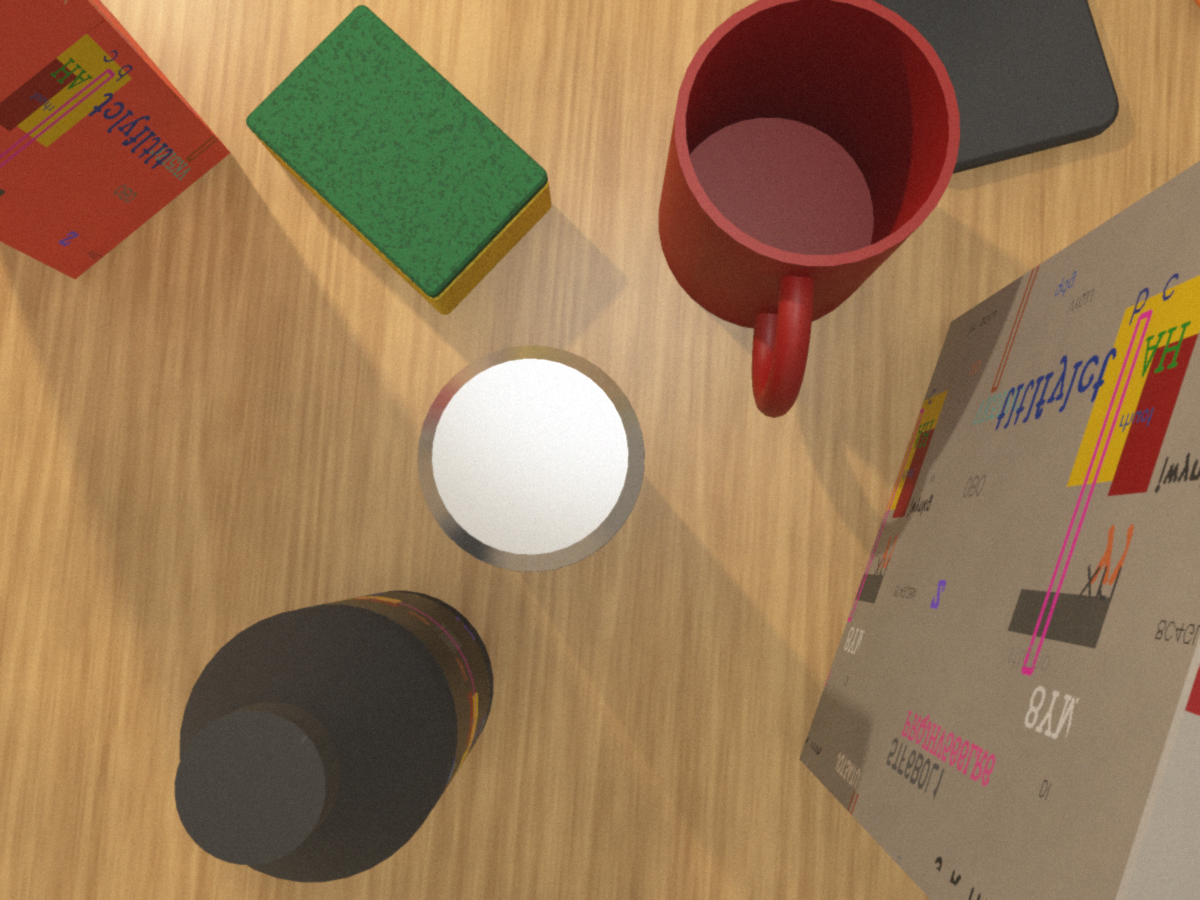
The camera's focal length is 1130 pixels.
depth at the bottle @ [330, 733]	24.2 centimetres
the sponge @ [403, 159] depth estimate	36.8 centimetres
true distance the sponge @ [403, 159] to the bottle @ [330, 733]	20.0 centimetres
